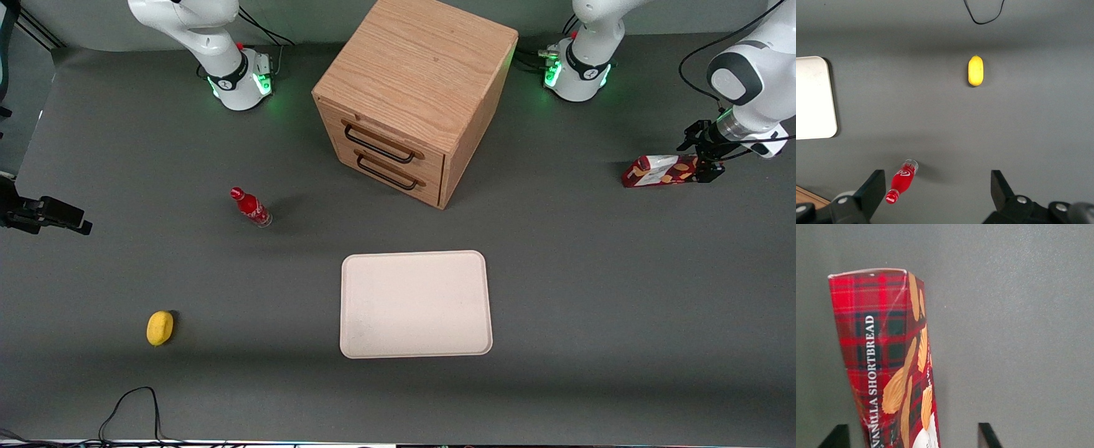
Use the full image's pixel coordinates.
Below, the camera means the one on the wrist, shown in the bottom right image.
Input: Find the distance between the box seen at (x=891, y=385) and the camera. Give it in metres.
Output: 0.127 m.
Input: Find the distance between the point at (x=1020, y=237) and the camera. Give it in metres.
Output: 0.225 m.
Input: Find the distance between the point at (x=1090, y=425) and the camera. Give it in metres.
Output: 0.249 m.
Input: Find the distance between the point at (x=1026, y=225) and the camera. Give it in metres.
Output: 0.224 m.
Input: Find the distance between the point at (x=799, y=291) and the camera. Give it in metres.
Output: 0.220 m.
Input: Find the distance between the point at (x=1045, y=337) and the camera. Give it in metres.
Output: 0.236 m.
